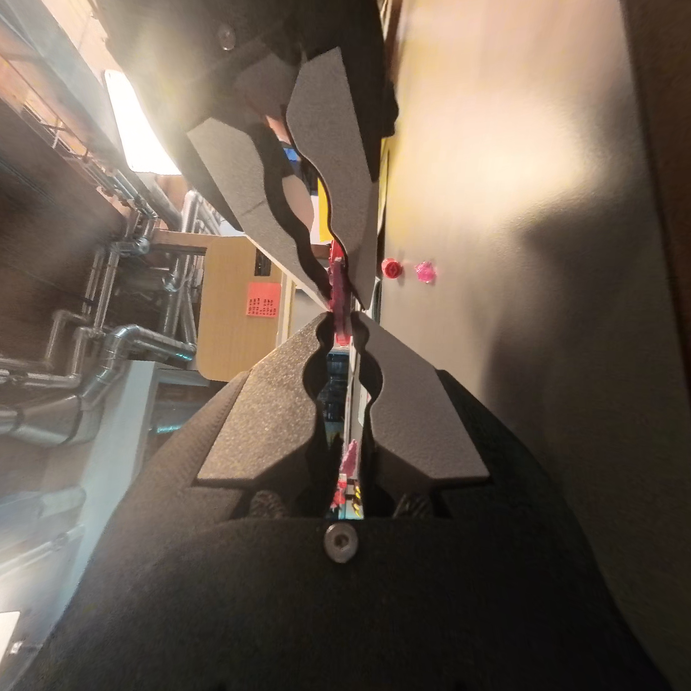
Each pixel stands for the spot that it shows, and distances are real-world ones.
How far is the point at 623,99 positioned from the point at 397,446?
9.6 centimetres

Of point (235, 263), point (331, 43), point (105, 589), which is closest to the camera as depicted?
point (105, 589)

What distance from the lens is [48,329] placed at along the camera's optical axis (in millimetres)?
2503

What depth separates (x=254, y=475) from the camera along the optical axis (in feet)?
0.211

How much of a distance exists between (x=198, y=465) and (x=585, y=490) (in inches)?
3.55

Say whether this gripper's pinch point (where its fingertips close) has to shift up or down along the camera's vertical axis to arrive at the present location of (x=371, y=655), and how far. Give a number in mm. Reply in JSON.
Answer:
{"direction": "down", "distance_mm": 57}

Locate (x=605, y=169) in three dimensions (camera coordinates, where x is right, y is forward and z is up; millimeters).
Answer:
(62, 69, 42)

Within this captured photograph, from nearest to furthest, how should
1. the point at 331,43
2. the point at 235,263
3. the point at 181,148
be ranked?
the point at 331,43 < the point at 181,148 < the point at 235,263

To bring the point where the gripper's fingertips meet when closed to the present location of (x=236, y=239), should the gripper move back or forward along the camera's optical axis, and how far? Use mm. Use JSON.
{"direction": "forward", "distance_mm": 529}

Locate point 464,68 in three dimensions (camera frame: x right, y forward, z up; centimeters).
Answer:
(6.6, 16.0, 15.2)

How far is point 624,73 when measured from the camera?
0.067 metres

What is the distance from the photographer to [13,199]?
2141 mm

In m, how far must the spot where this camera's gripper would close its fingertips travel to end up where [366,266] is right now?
0.028

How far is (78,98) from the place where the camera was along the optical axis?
205.8 cm

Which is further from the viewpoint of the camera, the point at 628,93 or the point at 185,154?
the point at 185,154

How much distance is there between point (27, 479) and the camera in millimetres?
2379

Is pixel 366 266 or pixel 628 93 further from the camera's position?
pixel 366 266

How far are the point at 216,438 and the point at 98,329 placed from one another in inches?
133.22

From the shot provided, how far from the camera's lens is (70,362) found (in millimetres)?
2434

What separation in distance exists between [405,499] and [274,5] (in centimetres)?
14.1

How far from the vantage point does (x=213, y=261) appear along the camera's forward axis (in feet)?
2.272

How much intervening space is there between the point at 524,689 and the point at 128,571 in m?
0.061

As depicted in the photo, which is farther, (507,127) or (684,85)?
(507,127)

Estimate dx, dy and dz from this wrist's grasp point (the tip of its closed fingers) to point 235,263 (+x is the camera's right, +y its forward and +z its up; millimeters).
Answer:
(-259, 527, 178)

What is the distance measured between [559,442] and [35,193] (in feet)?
11.493

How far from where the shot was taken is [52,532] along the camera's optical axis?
93.38 inches

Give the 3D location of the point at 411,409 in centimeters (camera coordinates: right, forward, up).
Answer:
(1.9, 8.2, -1.8)
